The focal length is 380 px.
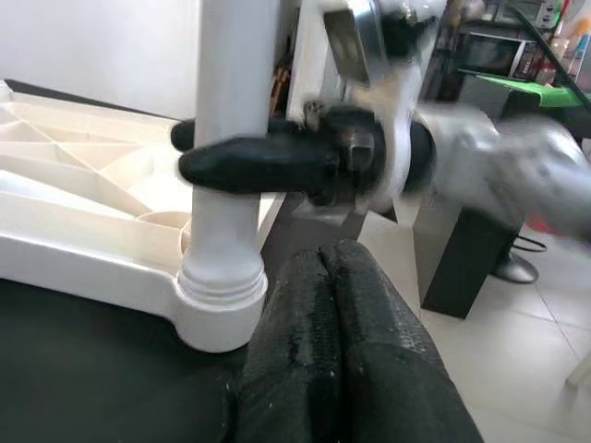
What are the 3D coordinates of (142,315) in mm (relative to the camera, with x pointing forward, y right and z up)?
(271, -112, -67)

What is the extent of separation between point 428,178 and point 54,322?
0.270 meters

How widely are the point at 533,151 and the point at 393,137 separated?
0.100 metres

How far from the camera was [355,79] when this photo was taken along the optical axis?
0.212 metres

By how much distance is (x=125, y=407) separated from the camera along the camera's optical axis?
0.210 m

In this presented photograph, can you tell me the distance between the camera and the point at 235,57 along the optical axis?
0.186 m

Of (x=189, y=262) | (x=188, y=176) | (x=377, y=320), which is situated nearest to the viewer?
(x=377, y=320)

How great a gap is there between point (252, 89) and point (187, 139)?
2.80 inches

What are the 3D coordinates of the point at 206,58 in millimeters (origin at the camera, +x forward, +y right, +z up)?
(190, -46, 82)

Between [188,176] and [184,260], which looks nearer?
[188,176]

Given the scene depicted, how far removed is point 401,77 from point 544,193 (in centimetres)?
12.4

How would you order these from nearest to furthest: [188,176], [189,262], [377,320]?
[377,320]
[188,176]
[189,262]

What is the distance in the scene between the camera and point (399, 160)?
22.0 cm

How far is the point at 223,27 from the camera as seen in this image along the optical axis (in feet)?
0.598

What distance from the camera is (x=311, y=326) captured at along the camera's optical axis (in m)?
0.063

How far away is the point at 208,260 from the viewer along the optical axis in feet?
0.779

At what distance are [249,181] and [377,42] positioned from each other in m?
0.095

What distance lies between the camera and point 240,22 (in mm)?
181

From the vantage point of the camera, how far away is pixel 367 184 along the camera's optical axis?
0.226m

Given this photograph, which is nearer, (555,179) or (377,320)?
(377,320)

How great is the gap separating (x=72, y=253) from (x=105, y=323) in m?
0.055

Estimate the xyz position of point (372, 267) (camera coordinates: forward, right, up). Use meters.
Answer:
(0.081, 0.016, -0.010)

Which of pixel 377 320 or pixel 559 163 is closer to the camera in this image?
pixel 377 320
